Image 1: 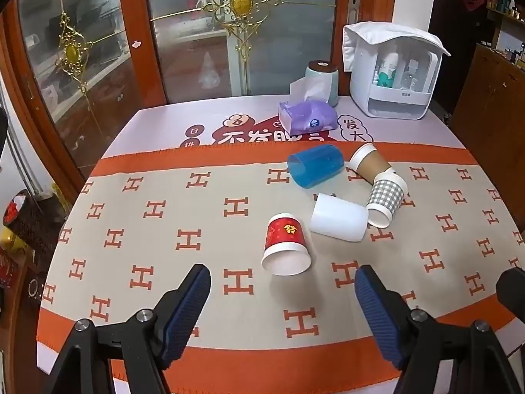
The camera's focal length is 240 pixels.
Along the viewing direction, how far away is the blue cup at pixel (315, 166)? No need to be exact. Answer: The blue cup at pixel (315, 166) sits about 0.46 m away.
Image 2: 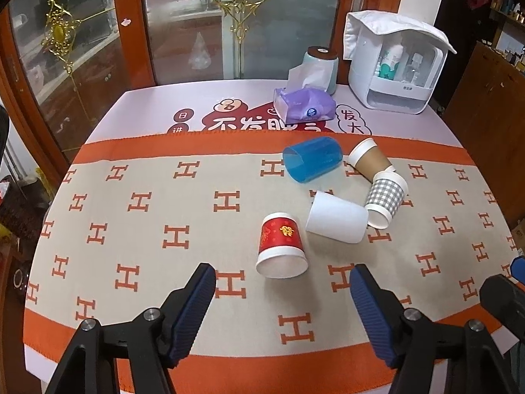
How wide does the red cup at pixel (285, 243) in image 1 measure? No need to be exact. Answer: About 0.06 m.
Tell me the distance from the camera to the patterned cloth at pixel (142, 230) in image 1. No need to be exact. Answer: About 0.41 m.
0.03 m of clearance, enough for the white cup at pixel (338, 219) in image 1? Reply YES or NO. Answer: NO
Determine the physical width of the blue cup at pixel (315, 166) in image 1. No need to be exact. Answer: It's about 0.07 m across.
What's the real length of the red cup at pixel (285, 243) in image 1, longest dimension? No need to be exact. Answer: 0.10 m, roughly.
